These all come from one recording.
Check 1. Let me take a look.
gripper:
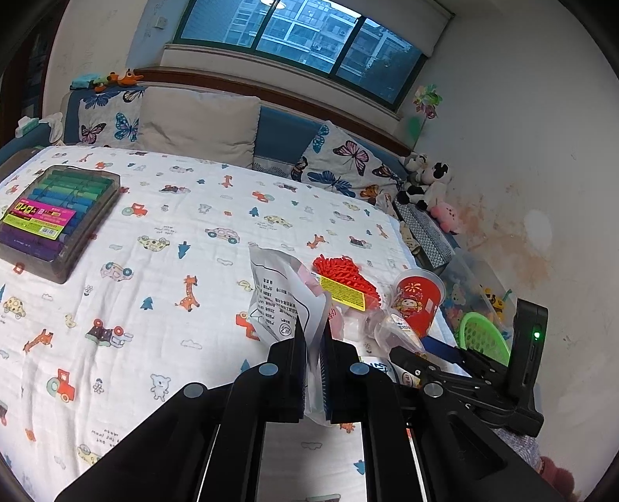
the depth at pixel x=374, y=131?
It's roughly 148.9 cm from the lens.
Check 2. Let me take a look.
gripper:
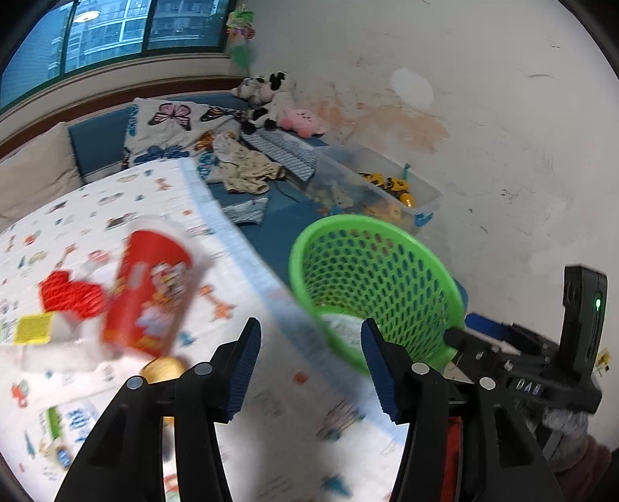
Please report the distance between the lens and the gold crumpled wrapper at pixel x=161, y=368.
Its depth is about 14.4 cm.
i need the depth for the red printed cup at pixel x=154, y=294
It's about 16.1 cm away.
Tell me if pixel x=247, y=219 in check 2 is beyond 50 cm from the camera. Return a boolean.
true
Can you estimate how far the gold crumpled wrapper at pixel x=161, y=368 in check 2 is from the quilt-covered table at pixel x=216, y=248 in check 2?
Close to 17.4 cm.
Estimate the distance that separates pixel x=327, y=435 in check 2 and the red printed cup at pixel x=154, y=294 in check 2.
I'd say 18.6 cm.
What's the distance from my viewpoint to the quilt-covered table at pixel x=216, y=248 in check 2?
The camera is 29.1 cm from the quilt-covered table at pixel x=216, y=248 in check 2.
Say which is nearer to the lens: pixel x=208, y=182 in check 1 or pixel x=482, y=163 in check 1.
pixel x=208, y=182 in check 1
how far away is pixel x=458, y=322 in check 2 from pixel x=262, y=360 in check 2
The distance is about 27.5 cm.
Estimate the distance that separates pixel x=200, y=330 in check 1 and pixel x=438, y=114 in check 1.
Close to 193.3 cm.
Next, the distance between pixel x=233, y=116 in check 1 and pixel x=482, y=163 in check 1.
Looks like 135.5 cm.
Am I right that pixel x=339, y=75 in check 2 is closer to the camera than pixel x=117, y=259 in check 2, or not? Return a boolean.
false
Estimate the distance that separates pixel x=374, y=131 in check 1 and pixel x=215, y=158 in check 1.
110.6 cm or so.
